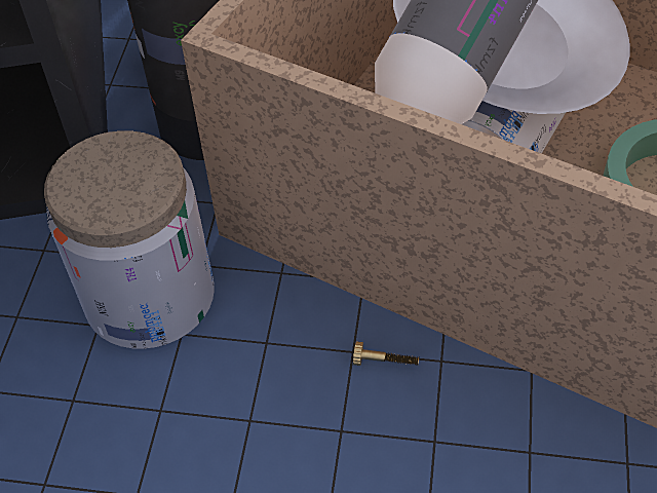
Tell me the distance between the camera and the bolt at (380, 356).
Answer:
about 59.5 centimeters
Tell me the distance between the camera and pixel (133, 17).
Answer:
about 63.3 centimeters
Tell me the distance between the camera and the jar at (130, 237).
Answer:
about 53.1 centimeters
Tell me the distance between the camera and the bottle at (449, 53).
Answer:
about 53.5 centimeters
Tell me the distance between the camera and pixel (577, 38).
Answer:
about 66.2 centimeters
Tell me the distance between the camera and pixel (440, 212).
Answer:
about 52.8 centimeters
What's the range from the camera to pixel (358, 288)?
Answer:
about 62.7 centimeters
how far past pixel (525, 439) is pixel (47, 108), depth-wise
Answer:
about 16.2 centimeters
